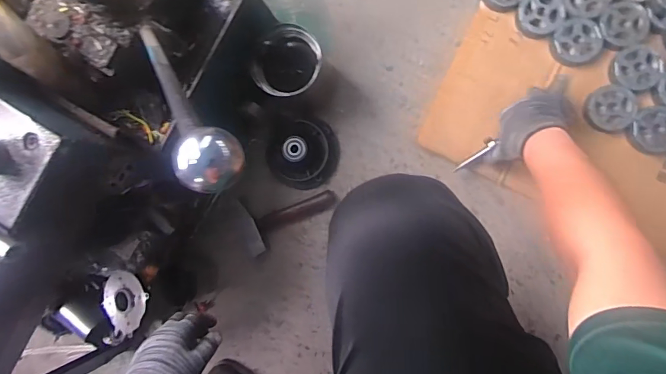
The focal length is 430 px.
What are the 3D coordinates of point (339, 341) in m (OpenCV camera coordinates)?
(0.006, 0.158, 0.444)

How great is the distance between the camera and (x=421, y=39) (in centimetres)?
84.6

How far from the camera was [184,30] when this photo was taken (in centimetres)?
61.4

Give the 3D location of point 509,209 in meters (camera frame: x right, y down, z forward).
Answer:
(0.330, 0.043, 0.813)

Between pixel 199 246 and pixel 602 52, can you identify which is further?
pixel 199 246

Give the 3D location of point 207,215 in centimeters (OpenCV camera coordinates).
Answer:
(-26.0, 5.8, 90.2)

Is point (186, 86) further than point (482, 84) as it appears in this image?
No

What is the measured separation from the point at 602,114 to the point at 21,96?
0.874 metres

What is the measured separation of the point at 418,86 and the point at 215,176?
28.07 inches

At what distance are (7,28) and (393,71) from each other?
60.4 centimetres

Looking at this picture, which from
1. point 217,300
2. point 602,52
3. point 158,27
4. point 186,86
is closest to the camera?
point 158,27

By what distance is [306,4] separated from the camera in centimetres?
89.3

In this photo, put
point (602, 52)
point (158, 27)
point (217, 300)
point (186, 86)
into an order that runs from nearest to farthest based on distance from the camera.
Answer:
1. point (158, 27)
2. point (186, 86)
3. point (602, 52)
4. point (217, 300)

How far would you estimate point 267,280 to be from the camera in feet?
2.899

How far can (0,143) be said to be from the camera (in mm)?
467

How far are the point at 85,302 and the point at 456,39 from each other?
3.094 feet

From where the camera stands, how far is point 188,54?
62.8 cm

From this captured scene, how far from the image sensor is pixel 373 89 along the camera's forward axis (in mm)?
852

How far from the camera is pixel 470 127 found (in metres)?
0.809

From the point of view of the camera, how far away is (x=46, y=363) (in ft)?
3.183

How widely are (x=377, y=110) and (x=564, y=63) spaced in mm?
344

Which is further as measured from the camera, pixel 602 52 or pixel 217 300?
pixel 217 300

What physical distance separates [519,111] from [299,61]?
375 mm
